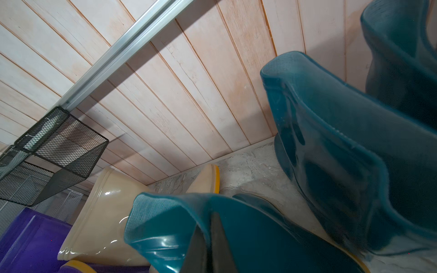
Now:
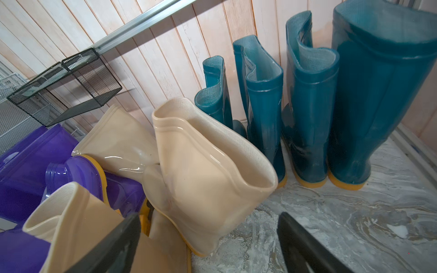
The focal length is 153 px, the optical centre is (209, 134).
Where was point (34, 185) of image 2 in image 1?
out of view
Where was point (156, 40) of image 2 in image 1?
[136, 74]
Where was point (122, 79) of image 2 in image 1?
[108, 127]
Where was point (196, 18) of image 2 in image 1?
[184, 34]
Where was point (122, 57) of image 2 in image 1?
[100, 104]
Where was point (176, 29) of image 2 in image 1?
[160, 54]
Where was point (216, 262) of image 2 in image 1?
out of view
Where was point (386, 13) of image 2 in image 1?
out of view
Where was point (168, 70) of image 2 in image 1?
[160, 105]
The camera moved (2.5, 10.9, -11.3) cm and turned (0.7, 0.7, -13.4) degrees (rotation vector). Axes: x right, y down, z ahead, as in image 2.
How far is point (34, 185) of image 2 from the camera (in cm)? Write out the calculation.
Same point in image 1: out of view, so can't triangulate
Estimated depth ≈ 38.3 cm
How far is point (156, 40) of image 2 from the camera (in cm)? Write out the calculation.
Same point in image 1: (136, 74)
Lens distortion: small, but non-square pixels can throw off triangulation
Estimated depth ≈ 47.6 cm
